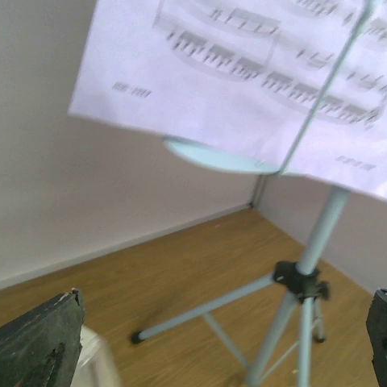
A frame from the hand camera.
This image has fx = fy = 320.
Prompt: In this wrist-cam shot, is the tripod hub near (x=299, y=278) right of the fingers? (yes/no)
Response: Yes.

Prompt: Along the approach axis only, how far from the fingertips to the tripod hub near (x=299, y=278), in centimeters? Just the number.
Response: 22.6

